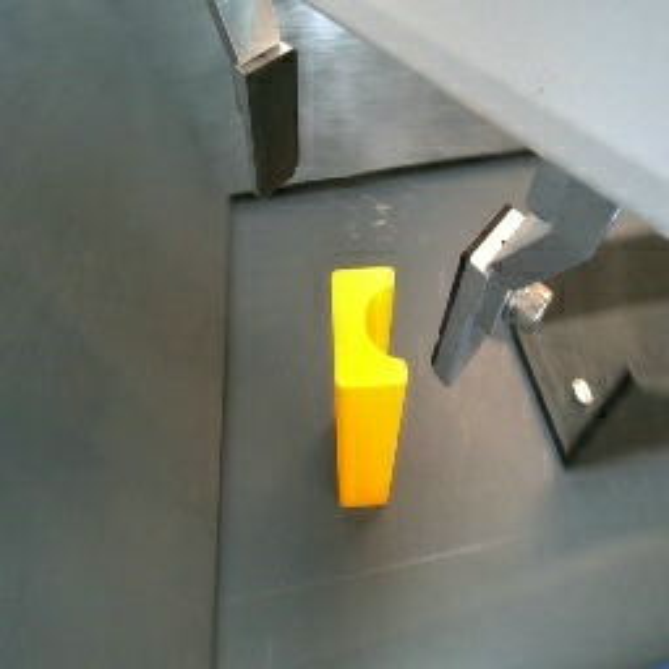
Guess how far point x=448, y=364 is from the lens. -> Roughly 13.2 cm
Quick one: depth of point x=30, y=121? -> Roughly 23.7 cm
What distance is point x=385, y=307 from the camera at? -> Roughly 19.4 cm
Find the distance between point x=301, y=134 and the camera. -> Roughly 36.3 cm
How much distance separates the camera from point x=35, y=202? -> Roughly 22.1 cm
